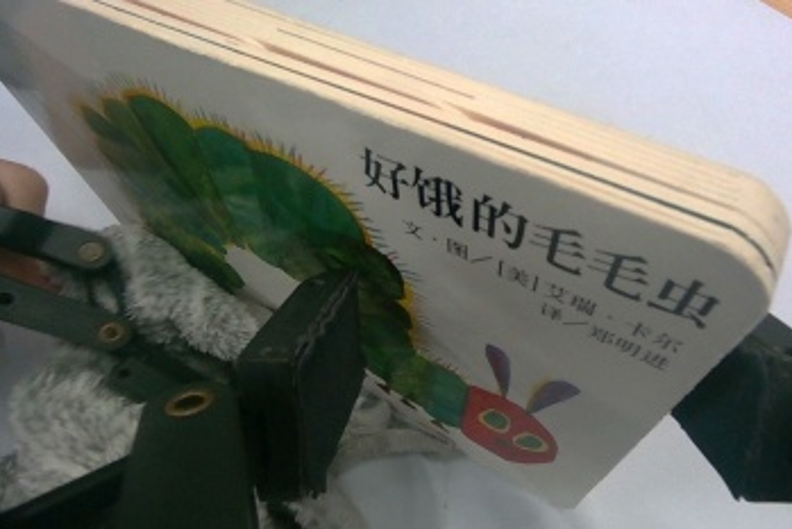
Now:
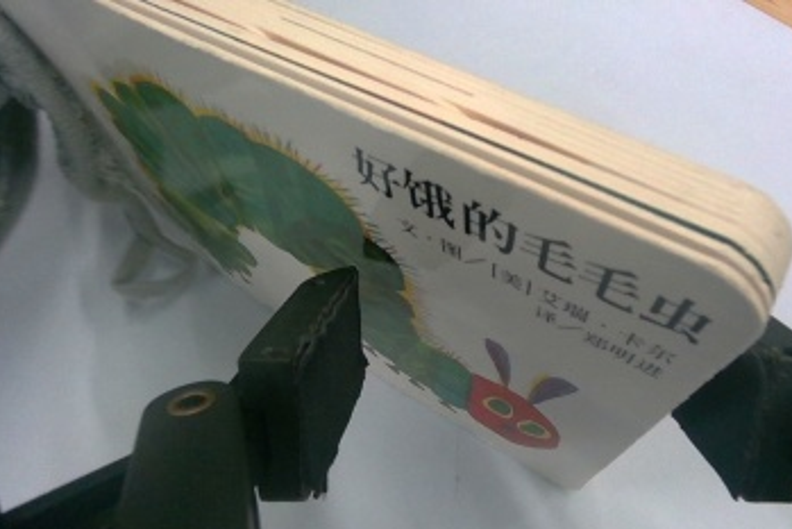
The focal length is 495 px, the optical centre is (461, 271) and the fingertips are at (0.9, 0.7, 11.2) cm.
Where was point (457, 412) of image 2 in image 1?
[449, 431]
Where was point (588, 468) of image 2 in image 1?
[586, 481]
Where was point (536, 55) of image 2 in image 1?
[535, 57]
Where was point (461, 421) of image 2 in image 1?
[453, 441]
